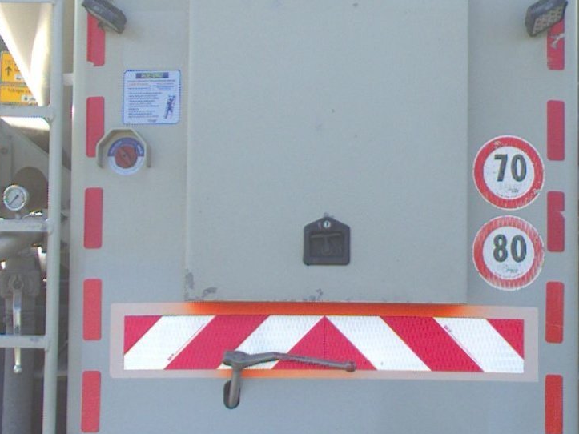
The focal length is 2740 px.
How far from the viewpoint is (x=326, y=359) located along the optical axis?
7040 mm

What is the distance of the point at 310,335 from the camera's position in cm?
708

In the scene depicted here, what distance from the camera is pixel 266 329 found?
23.4 feet

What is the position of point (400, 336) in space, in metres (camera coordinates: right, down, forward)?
(0.29, 0.31, 7.08)

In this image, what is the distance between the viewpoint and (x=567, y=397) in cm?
720

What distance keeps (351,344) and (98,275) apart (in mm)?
712

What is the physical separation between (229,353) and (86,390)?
1.34 feet

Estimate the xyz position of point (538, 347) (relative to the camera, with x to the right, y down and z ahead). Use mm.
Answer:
(647, 338, 7130)

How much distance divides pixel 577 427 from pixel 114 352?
122 centimetres

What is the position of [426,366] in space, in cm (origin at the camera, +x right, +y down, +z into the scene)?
(35, 38, 707)

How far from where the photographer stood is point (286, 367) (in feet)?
23.1

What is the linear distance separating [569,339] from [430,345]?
0.39 m

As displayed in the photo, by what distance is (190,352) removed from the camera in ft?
23.3

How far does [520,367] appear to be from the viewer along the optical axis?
7.11m

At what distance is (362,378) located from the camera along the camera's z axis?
278 inches

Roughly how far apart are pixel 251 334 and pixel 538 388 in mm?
757

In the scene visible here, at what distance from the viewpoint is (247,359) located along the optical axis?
23.1 feet

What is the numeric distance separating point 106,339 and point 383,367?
73 cm
